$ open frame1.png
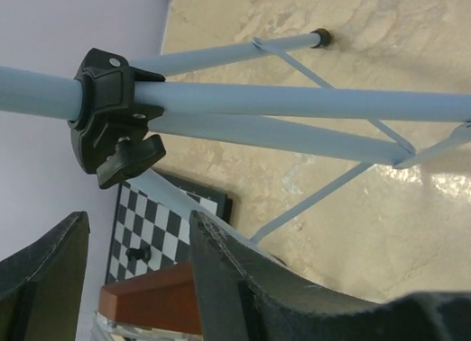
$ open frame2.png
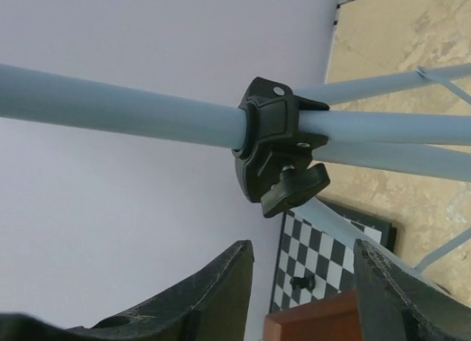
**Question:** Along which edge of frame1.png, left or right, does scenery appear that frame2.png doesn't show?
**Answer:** Right.

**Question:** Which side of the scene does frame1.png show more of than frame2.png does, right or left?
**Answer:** Right.

